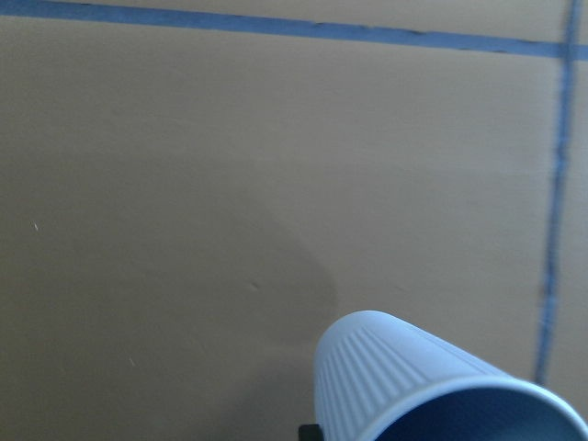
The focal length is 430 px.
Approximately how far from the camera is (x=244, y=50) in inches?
10.18

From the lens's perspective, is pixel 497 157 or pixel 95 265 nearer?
pixel 95 265

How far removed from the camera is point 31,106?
0.249m

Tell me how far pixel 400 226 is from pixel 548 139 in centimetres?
11.5

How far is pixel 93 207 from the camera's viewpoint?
255 mm

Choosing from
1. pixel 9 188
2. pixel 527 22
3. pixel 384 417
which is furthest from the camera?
pixel 527 22

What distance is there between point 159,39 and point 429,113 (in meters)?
0.171

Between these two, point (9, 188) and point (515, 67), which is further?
point (515, 67)

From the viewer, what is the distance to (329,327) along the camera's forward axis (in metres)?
0.270

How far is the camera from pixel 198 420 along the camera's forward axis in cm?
26.7

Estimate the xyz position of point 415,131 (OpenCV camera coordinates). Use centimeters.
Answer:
(7.7, -5.8, 27.1)

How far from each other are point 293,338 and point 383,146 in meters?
0.134

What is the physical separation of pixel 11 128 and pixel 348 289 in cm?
22.4

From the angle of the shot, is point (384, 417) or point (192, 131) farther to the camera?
point (192, 131)

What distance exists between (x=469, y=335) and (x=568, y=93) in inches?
6.78

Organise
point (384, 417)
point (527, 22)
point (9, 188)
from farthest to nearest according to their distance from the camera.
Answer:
point (527, 22) > point (9, 188) > point (384, 417)

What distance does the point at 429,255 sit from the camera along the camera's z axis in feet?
0.906

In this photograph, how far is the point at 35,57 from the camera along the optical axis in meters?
0.247

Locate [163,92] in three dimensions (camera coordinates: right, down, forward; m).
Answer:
(-0.078, -0.078, 0.255)

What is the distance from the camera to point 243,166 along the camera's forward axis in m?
0.262

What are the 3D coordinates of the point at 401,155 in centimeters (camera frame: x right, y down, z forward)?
(6.8, -4.3, 27.1)

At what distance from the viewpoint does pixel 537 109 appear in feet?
0.912

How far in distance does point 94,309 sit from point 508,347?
0.267 meters
